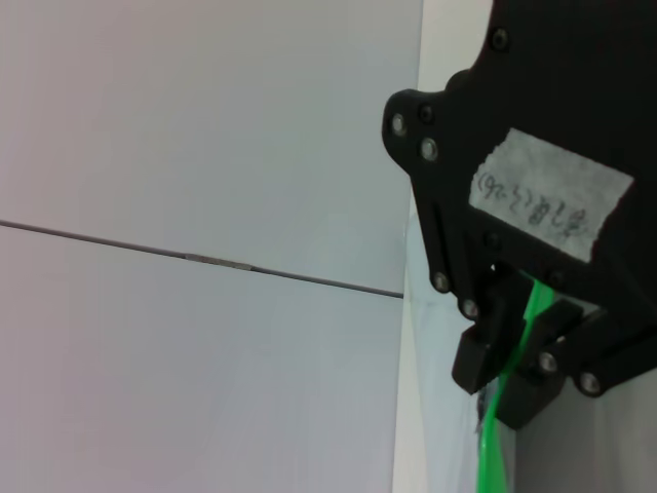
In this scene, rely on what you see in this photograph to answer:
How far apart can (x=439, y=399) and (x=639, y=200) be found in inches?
12.52

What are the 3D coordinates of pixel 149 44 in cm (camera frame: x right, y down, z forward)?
(-12.1, -14.4, 44.2)

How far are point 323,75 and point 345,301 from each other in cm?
17.4

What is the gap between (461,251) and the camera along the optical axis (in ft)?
0.478

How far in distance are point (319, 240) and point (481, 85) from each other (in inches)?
13.22

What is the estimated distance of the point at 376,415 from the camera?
0.438 metres

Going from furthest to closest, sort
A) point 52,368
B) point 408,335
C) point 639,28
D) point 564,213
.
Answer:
point 408,335, point 52,368, point 564,213, point 639,28

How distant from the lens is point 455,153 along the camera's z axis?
0.127m

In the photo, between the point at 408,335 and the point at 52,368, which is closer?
the point at 52,368

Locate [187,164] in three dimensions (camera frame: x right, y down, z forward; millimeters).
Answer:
(-92, -58, 431)

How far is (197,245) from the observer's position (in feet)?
1.381

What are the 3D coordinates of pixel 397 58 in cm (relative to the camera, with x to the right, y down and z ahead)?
(6.1, -15.3, 50.4)

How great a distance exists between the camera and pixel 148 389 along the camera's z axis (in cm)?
39.2

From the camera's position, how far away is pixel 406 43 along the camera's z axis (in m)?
0.509

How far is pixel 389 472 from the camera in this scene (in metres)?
0.434

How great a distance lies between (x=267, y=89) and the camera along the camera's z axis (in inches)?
18.18

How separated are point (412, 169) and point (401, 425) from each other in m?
0.330

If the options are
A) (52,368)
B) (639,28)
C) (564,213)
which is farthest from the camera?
(52,368)

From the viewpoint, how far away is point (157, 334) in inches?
15.80

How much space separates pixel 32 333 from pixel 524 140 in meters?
0.345

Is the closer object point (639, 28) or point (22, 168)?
point (639, 28)

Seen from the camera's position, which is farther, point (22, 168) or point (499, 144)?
point (22, 168)
